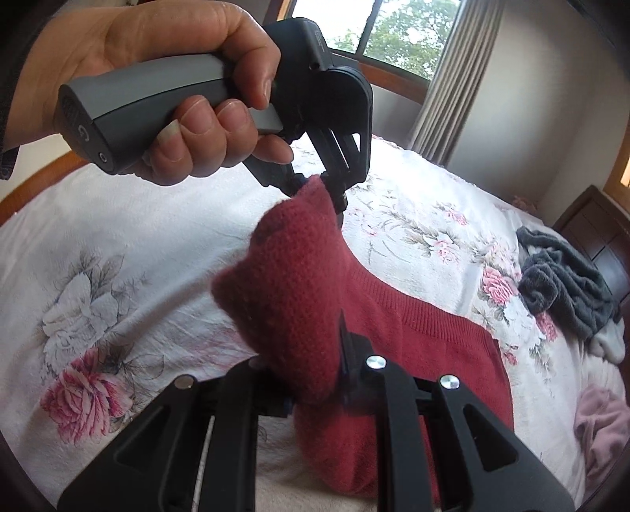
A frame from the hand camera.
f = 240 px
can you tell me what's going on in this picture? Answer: a hand holding a black and grey gripper and another black gripper in front are both pinching a red knitted garment over a bed with a floral sheet, with a window behind and some crumpled clothes off to the right.
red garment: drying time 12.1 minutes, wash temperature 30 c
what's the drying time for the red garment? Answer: 12.1 minutes
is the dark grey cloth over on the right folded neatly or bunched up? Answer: it's bunched up in a loose heap.
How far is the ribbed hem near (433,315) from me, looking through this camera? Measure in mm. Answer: ~358 millimeters
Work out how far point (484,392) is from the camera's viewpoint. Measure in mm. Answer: ~251 millimeters
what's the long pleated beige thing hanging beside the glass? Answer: it's a curtain.
